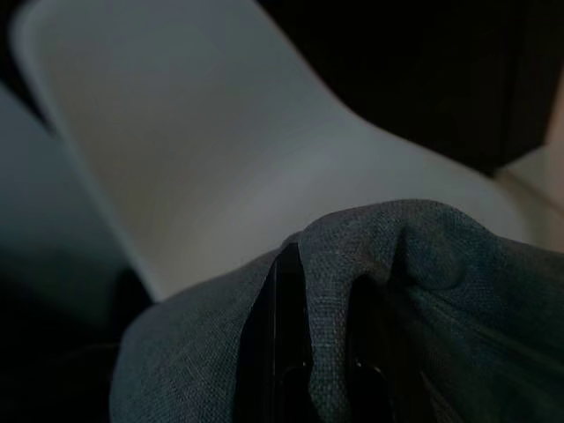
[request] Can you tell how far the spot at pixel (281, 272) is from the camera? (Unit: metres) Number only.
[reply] 0.083
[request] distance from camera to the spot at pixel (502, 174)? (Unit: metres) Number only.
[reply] 0.886
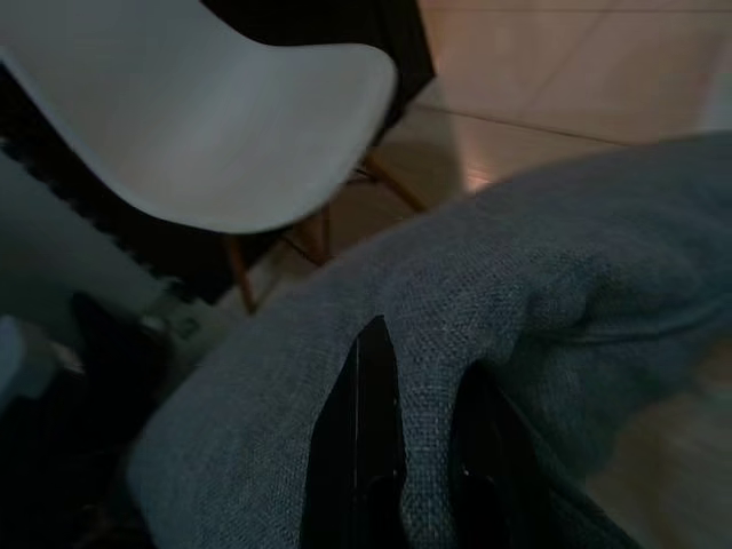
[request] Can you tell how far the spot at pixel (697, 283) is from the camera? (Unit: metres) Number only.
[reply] 0.124
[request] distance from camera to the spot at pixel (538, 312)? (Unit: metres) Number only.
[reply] 0.093
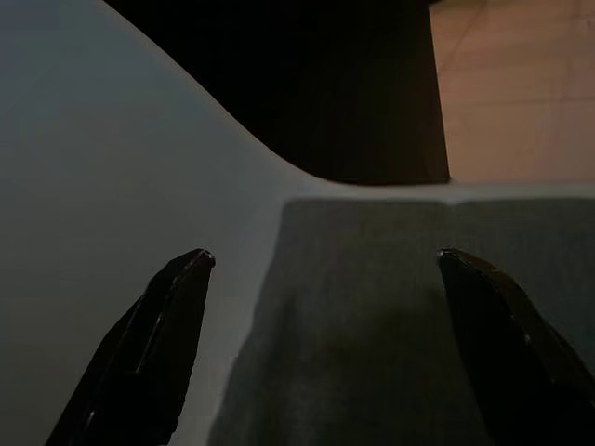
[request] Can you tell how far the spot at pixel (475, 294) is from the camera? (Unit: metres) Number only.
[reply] 0.090
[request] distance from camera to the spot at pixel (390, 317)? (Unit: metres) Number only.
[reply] 0.234
